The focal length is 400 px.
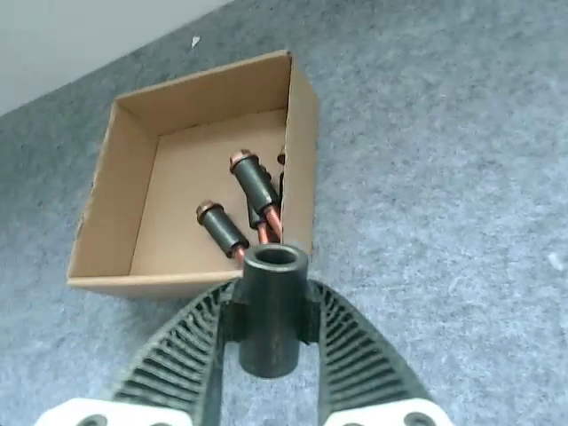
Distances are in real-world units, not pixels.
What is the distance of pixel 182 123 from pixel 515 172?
0.249 metres

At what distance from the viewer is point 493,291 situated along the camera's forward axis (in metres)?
0.204

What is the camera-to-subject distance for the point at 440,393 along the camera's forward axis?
19.6cm

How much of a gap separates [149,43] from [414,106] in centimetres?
29.8

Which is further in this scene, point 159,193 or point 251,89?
point 159,193

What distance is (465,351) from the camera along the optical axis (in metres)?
0.199

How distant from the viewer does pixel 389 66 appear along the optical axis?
0.928ft

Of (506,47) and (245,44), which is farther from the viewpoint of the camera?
(245,44)

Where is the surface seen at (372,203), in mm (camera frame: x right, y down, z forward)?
(49, -6, 249)

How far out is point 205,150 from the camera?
0.324 metres

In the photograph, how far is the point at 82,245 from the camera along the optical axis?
0.901ft

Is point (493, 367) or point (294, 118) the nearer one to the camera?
point (493, 367)

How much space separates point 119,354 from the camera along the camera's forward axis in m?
0.286

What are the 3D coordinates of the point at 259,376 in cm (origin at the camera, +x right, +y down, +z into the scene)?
(-1.1, 5.0, 12.2)

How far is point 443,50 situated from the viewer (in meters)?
0.269

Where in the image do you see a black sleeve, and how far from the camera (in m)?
[271, 306], 0.112 m

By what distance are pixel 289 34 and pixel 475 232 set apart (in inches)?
8.84
